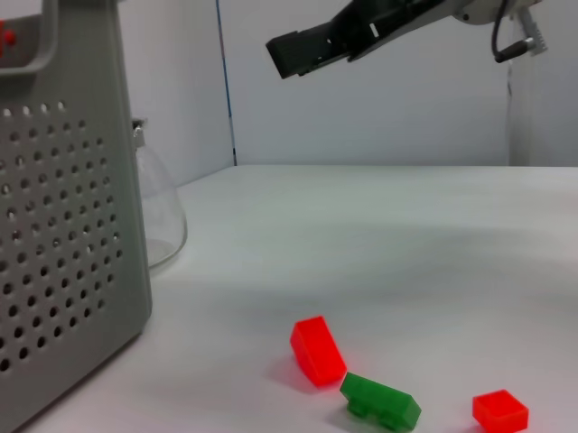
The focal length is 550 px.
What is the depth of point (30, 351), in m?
0.248
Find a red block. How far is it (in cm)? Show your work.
Location: (318, 355)
Endpoints: (302, 321), (330, 382)
Size in pixels = sqrt((330 - 302)**2 + (382 - 321)**2) = 67 px
Actual size ~ 3.3 cm
Distance from the camera = focal length * actual size / size in pixels = 550 * 3.3 / 67 = 27.1 cm
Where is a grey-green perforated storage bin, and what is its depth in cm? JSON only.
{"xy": [75, 289], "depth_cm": 27.1}
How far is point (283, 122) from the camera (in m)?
0.828
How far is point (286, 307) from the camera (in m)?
0.359
